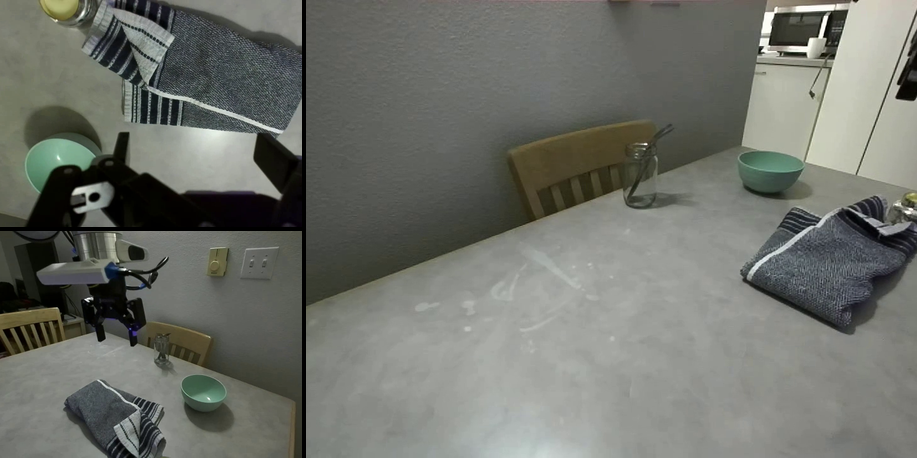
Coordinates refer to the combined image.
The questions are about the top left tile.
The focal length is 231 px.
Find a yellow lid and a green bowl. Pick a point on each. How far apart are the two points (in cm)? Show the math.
Yellow lid: pixel (65, 9), depth ≈ 33.1 cm
Green bowl: pixel (56, 160), depth ≈ 50.3 cm
Difference across the image ≈ 26.4 cm
Depth difference = 50.3 − 33.1 = 17.2 cm
Distance = √(difference across the image² + depth difference²) = √(26.4² + 17.2²) = 31.5 cm
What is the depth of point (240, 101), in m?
0.415
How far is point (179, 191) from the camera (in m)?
0.528
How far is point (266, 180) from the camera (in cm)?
49.7
